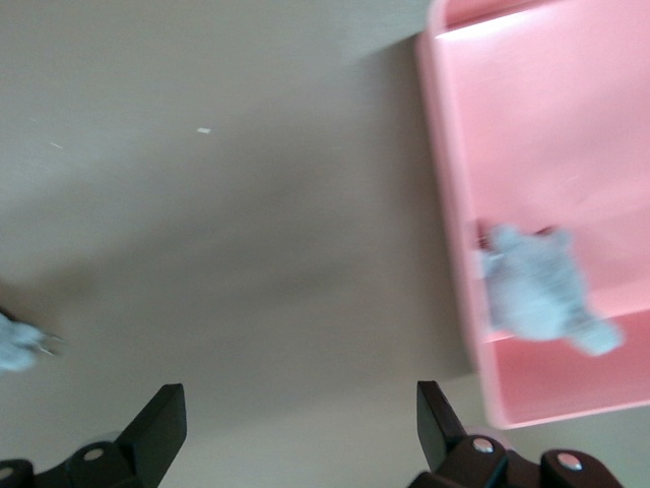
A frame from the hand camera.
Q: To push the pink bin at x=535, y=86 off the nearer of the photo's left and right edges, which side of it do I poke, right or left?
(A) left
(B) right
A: A
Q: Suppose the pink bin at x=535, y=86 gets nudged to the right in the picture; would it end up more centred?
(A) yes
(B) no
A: B
